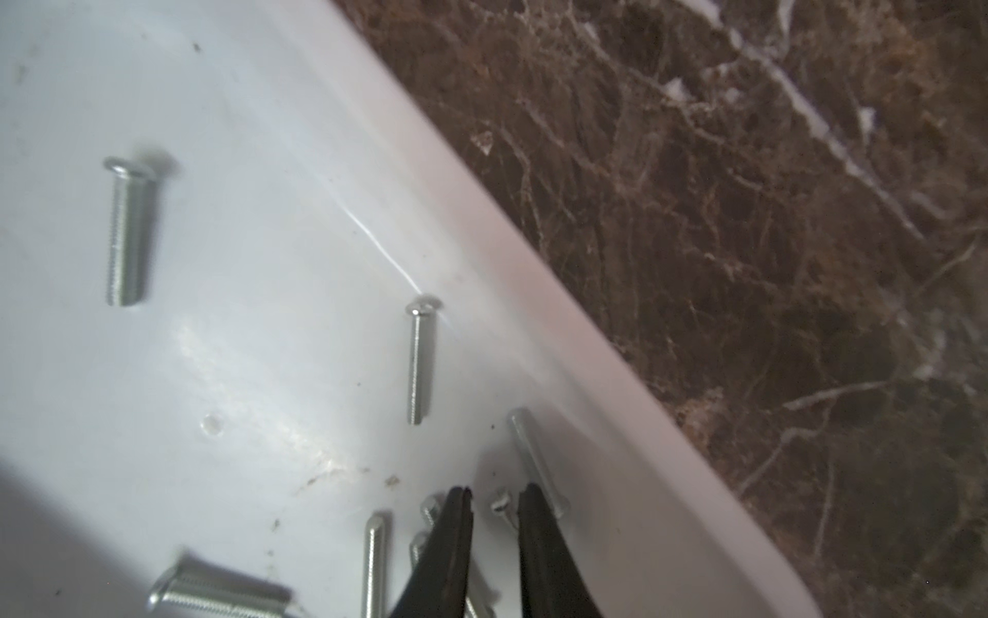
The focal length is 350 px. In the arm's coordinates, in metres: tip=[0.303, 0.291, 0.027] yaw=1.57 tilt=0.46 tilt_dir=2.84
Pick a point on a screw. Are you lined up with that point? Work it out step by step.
Screw: at (131, 174)
Going straight down, the gripper lands at: (486, 484)
Error right in the image ≈ -0.089 m
Error up in the image ≈ 0.082 m
Image right, in the arm's axes = (cos(yaw), sin(yaw)) = (cos(1.57), sin(1.57)) = (0.001, 1.000)
Image up, in the arm's axes = (-sin(yaw), cos(yaw)) = (-1.000, 0.001)
Move = error right × image right + error up × image up = -0.089 × (0.001, 1.000) + 0.082 × (-1.000, 0.001) = (-0.082, -0.089) m
New position = tip + move = (0.303, 0.291) + (-0.082, -0.089) = (0.221, 0.202) m
Distance to move = √((-0.082)² + (-0.089)²) = 0.121 m
Lined up (within 0.02 m)? 0.121 ≥ 0.02, so no
